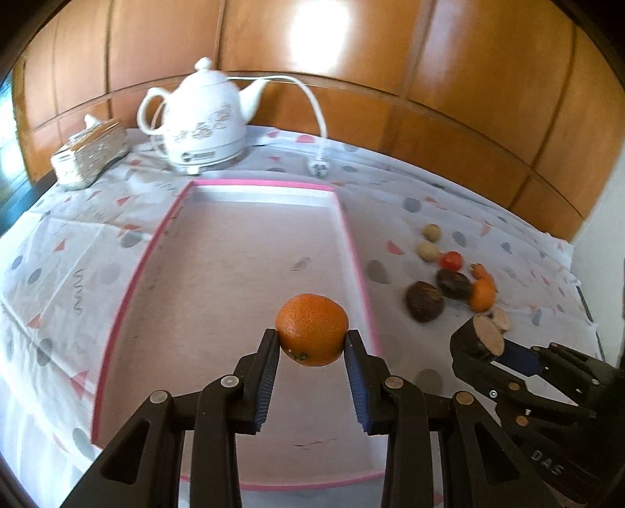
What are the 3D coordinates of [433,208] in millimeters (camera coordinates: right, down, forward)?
(201, -103, 346)

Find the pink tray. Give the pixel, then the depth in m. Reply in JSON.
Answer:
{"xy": [156, 242], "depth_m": 0.193}

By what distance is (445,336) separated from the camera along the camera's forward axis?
206 mm

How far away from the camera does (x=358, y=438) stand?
5.24 inches

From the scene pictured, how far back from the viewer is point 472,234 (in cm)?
35.0

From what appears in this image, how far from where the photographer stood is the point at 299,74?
0.351 m

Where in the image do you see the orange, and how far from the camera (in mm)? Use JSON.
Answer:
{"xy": [311, 329], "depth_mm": 116}

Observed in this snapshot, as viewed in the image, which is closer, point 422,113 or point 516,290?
point 516,290

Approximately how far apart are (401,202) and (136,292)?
0.363 meters

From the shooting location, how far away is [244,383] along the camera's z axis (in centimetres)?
7.9

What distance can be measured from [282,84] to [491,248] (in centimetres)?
50.8

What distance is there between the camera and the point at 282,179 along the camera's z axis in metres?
0.311

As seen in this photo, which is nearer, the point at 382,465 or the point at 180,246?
the point at 382,465

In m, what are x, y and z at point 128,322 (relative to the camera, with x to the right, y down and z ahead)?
(-0.141, 0.040, 0.145)

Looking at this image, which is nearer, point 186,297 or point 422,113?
point 186,297

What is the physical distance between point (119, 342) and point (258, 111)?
481mm

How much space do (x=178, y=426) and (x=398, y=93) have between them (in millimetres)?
540

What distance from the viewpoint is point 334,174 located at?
389 millimetres

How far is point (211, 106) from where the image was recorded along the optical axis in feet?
0.893
